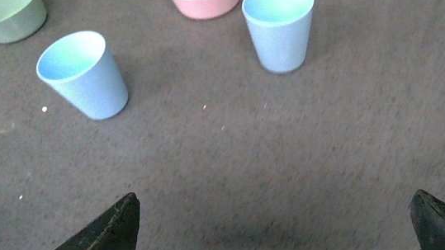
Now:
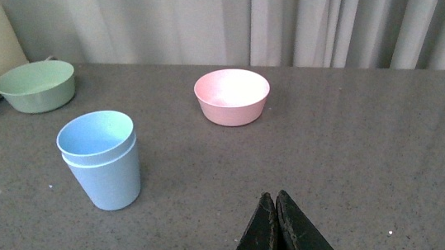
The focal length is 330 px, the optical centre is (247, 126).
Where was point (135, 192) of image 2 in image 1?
[123, 100]
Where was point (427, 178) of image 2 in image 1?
[417, 37]
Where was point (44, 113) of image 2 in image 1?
[23, 40]
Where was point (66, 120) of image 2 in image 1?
[45, 43]
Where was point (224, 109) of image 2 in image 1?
[199, 1]
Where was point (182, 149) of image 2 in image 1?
[163, 51]
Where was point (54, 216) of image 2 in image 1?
[54, 134]
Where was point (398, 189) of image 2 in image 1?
[385, 53]
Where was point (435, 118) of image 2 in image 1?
out of view
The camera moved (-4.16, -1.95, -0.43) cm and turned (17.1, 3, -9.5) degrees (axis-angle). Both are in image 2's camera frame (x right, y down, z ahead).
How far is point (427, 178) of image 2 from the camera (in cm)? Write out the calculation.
Match in image 1: (417, 37)
Lens distortion: small
Corrected for the turn = (417, 37) rotated by (-17.1, -3, 9.5) degrees = (396, 164)
Shift in x = 396 − 427 = -31 px
Pixels from centre = 396 − 247 = 149 px
Depth = (focal length × move right − pixels from centre × move ahead) / shift = (330 × (-4.16) − 149 × (-0.43)) / (-31) = (-1372.8 − (-64.07)) / (-31) = -1308.73 / (-31) = 42.2 cm
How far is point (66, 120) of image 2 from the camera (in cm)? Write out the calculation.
Match in image 1: (45, 43)
Lens distortion: small
Corrected for the turn = (45, 43) rotated by (-17.1, -3, 9.5) degrees = (39, 109)
Shift in x = 39 − 66 = -27 px
Pixels from centre = 39 − 247 = -208 px
Depth = (focal length × move right − pixels from centre × move ahead) / shift = (330 × (-4.16) − (-208) × (-0.43)) / (-27) = (-1372.8 − 89.44) / (-27) = -1462.24 / (-27) = 54.2 cm
